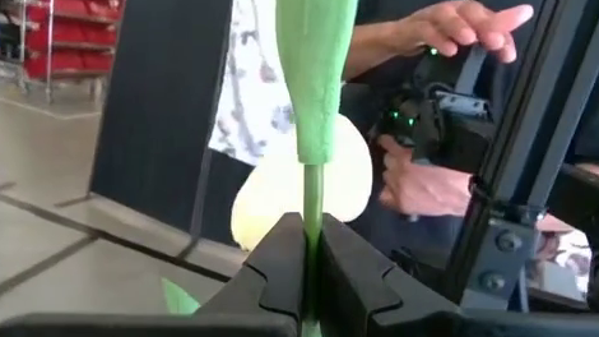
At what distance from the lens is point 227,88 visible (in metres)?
2.11

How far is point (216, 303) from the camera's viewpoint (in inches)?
2.40

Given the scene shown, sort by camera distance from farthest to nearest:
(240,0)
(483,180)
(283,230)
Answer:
(240,0), (483,180), (283,230)

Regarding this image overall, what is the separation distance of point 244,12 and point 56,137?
8.036ft

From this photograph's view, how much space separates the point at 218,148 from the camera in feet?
7.23

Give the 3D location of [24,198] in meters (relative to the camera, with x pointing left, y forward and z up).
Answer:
(1.651, 2.361, -0.180)

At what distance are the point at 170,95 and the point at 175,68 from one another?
0.489 ft

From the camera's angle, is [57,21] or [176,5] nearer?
[176,5]

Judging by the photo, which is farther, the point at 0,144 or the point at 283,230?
the point at 0,144

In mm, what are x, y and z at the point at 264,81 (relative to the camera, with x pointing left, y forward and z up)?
(177, 2048, 436)

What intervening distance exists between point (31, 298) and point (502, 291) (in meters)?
1.92

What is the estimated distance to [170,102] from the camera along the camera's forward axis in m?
2.24

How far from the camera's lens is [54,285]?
1.73 metres

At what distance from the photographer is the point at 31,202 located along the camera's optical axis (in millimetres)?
2343

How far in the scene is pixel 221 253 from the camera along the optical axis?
228.2cm

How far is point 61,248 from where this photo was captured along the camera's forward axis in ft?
6.53

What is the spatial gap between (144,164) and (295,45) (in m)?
2.47
